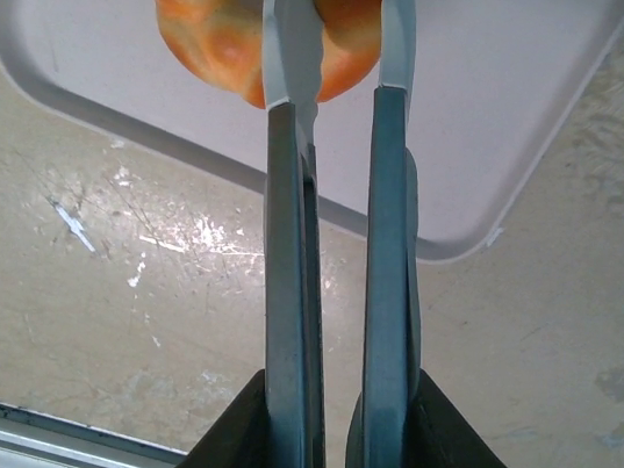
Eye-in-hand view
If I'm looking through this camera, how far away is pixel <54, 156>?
~25.2 centimetres
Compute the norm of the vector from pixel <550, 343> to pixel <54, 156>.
~31.7 centimetres
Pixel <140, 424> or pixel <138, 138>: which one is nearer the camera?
Pixel <138, 138>
